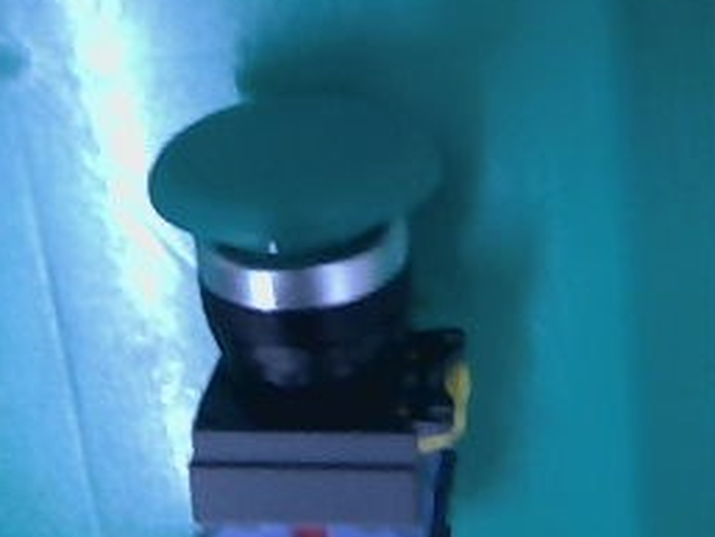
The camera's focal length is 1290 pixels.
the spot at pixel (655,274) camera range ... 19.5 centimeters
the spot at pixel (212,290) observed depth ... 17.4 centimeters
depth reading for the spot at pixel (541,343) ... 20.4 centimeters
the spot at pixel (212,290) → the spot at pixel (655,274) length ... 6.7 centimeters
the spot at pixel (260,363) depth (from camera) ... 17.7 centimeters
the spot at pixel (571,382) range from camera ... 20.6 centimeters
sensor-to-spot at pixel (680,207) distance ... 18.8 centimeters
